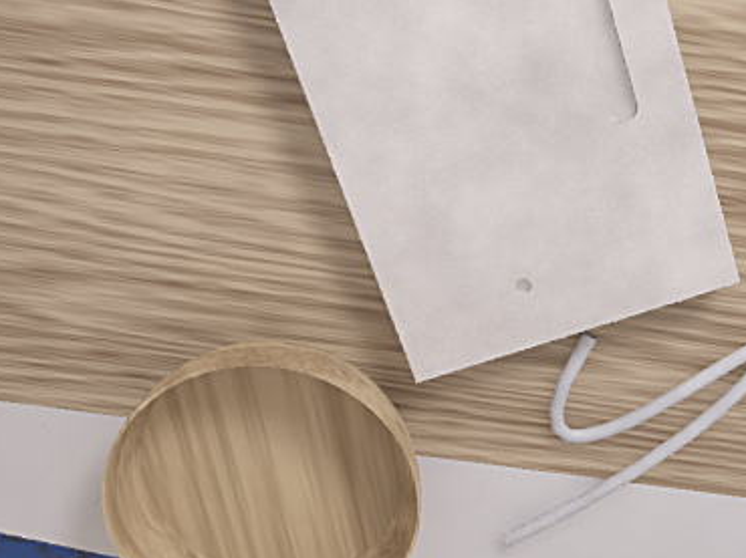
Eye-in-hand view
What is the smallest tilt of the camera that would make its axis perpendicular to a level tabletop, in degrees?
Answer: 21°
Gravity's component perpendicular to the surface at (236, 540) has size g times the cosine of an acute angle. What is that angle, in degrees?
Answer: 0°
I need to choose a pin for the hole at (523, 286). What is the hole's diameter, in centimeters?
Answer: 0.7 cm
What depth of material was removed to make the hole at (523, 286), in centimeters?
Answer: 0.3 cm
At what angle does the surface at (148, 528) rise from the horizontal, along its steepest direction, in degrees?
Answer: 77°
